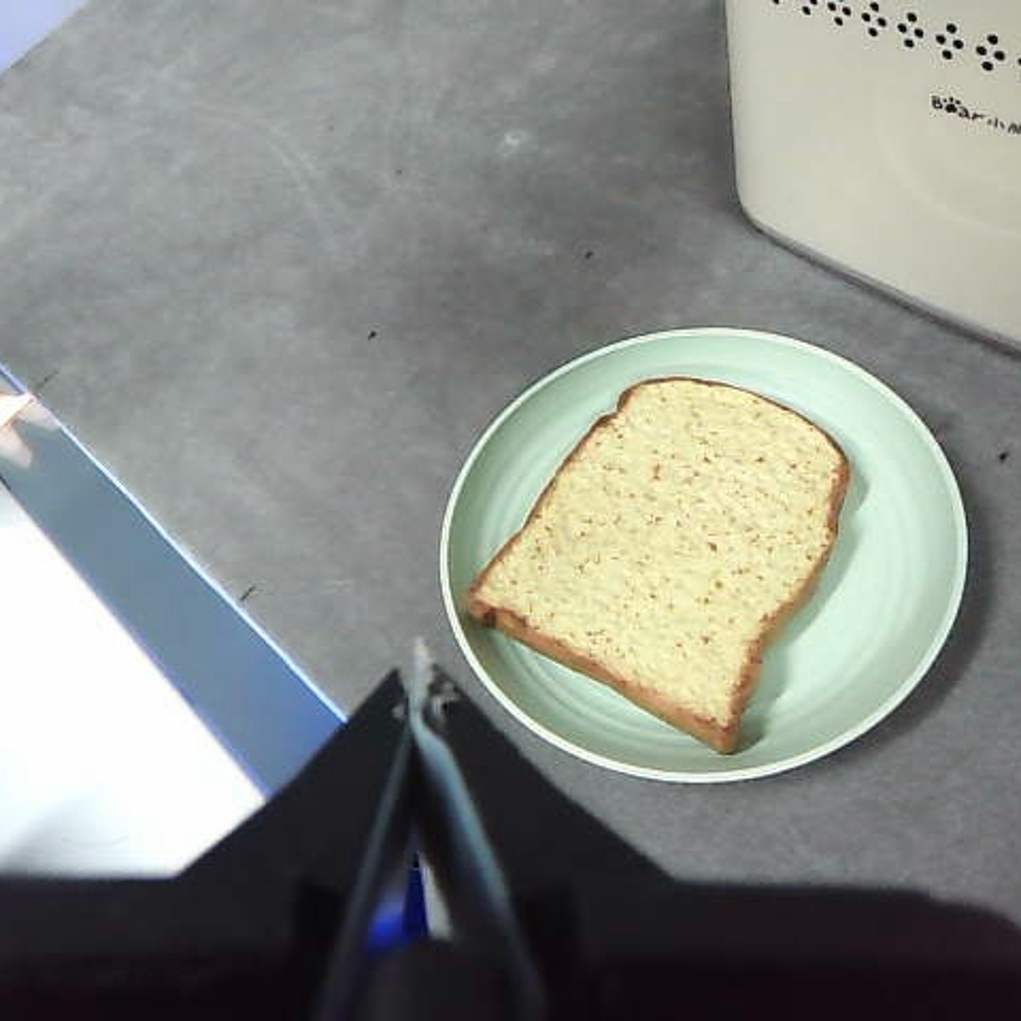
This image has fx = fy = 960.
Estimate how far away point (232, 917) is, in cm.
5.5
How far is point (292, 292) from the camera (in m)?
0.552
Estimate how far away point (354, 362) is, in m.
0.512
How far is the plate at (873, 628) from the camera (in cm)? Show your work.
Physical size ≈ 19.6 cm
Edge pixels: (441, 555), (966, 555)
Size in the image = 966 − 441 = 525 px
Depth = focal length × physical size / size in the image = 960 × 19.6 / 525 = 35.8 cm
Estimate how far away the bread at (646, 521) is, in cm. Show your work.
Physical size ≈ 11.0 cm
Edge pixels: (555, 472), (800, 605)
Size in the image = √((800 − 555)² + (605 − 472)²) = 279 px
Depth = focal length × physical size / size in the image = 960 × 11.0 / 279 = 37.8 cm
